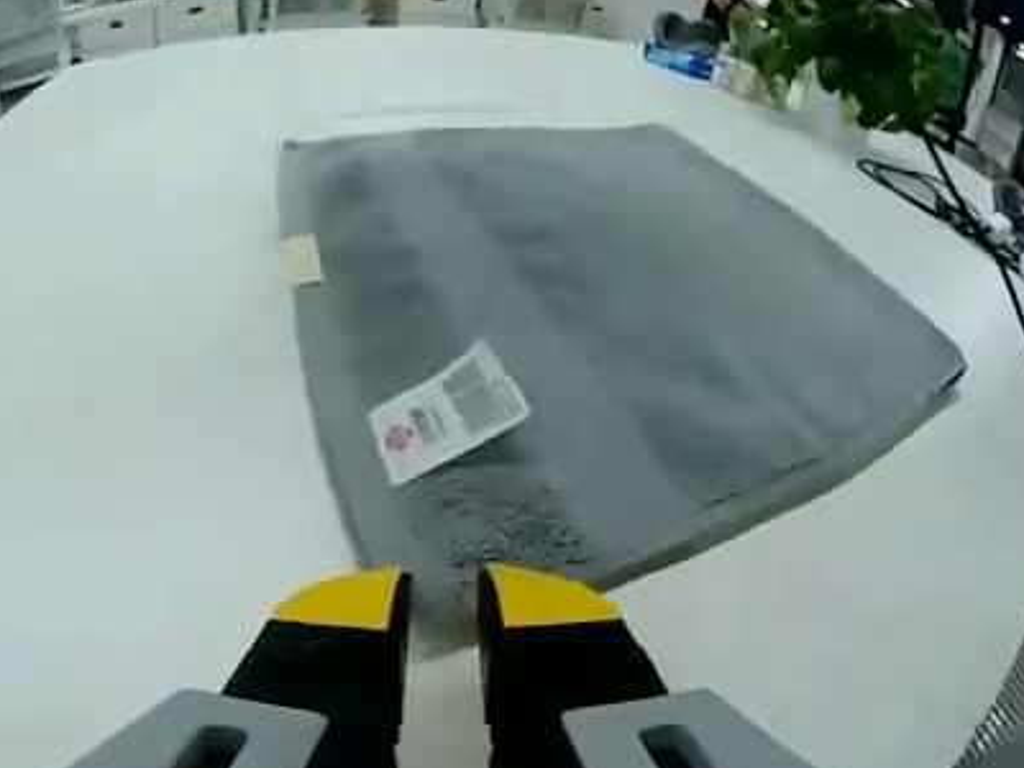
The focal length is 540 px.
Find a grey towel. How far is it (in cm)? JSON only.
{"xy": [707, 359], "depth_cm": 23.3}
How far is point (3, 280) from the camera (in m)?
0.22
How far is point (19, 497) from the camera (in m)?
0.13
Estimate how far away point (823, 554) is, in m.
0.15
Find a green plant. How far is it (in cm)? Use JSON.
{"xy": [884, 57], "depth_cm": 55.4}
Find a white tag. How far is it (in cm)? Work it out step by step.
Pixel: (469, 403)
Opposite edges: (383, 457), (507, 376)
Apparent span = sqrt((507 - 383)^2 + (457 - 376)^2) = 148 px
Physical span ≈ 5.0 cm
Distance = focal length * physical span / apparent span = 540 * 5.0 / 148 = 18.2 cm
